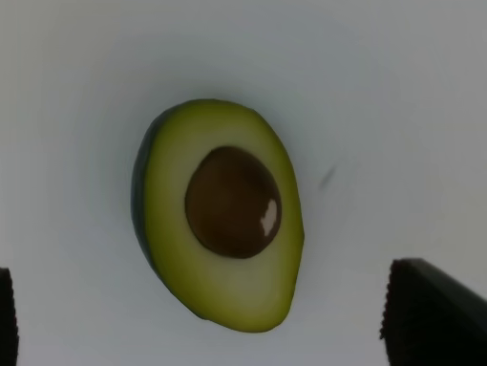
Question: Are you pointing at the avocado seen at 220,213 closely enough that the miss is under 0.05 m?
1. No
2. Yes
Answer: 2.

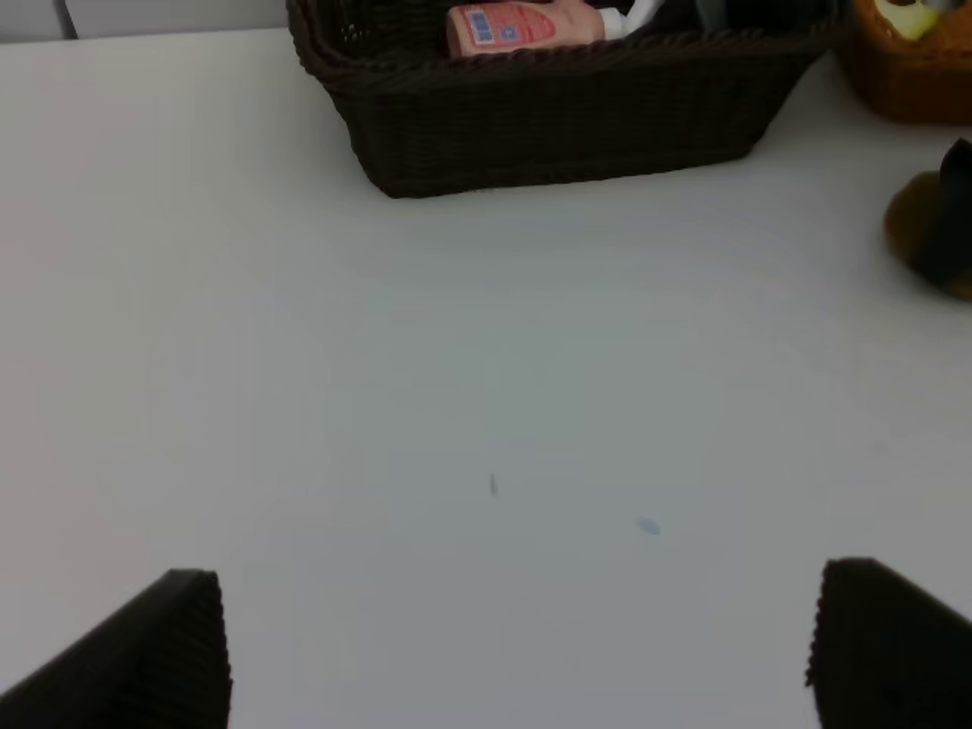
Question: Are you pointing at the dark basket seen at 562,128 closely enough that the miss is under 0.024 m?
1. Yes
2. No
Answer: 2.

